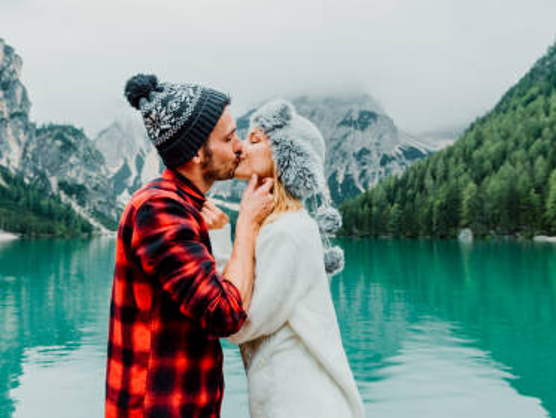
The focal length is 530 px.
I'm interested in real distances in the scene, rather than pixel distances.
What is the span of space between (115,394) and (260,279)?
2.59ft

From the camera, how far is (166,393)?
7.19ft

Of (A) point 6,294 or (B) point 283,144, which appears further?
(A) point 6,294

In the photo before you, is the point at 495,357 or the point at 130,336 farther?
the point at 495,357

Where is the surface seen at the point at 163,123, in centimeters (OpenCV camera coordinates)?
(-52, -39, 237)

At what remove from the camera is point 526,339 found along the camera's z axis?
61.2 ft

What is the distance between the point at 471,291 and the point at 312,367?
30533mm

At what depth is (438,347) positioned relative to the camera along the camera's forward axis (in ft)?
58.2

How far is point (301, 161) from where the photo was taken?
8.87 feet

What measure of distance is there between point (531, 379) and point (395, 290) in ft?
59.5

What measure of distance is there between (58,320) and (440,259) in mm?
44015

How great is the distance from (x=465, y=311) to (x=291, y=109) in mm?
23958

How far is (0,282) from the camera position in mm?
37122

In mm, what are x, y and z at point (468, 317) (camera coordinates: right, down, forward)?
(8059, 4582, 23230)

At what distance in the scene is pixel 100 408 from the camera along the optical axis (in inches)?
477

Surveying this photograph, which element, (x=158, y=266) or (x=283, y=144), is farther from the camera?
(x=283, y=144)

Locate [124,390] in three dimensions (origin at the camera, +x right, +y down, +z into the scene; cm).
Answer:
(-66, 77, 222)

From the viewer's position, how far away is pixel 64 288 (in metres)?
34.4

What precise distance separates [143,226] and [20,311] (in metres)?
26.3

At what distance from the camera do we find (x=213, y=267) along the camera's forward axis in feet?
6.81

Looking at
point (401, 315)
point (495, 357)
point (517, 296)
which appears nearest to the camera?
point (495, 357)

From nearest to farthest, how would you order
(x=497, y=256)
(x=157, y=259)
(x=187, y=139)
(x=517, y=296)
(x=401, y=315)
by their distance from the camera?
1. (x=157, y=259)
2. (x=187, y=139)
3. (x=401, y=315)
4. (x=517, y=296)
5. (x=497, y=256)

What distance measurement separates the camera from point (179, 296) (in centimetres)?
201
